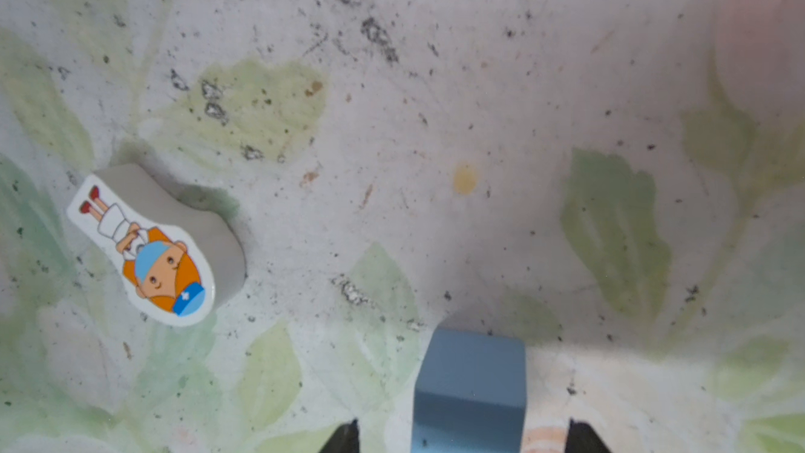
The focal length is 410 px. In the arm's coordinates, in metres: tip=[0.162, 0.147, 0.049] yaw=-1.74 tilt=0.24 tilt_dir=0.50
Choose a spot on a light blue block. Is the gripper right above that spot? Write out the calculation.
Light blue block: at (471, 378)
Going straight down, the gripper lands at: (465, 410)
Offset right in the image: about 0.001 m
Offset up in the image: about 0.004 m
Image right, in the arm's axes = (cos(yaw), sin(yaw)) = (cos(-1.74), sin(-1.74)) = (-0.168, -0.986)
Image up, in the arm's axes = (-sin(yaw), cos(yaw)) = (0.986, -0.168)
Move = offset right * image right + offset up * image up = 0.001 * (-0.168, -0.986) + 0.004 * (0.986, -0.168) = (0.004, -0.002) m
Target = tip + move = (0.162, 0.147) + (0.004, -0.002) = (0.166, 0.145) m
Length of the move = sqrt(0.004^2 + (-0.002)^2) = 0.004 m
Lined up (within 0.02 m)? 0.004 < 0.02, so yes
